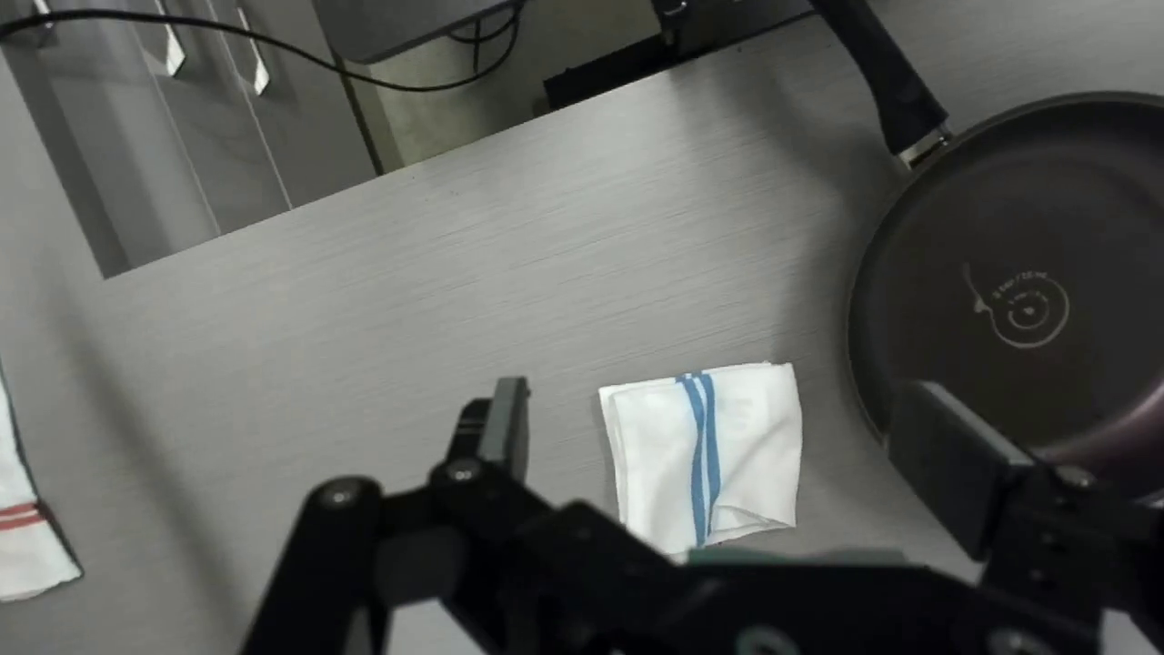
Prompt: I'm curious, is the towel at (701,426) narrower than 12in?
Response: Yes

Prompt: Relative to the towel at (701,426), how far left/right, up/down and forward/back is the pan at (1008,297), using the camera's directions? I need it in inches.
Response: Right by 9.3in / up by 4.4in / back by 1.9in

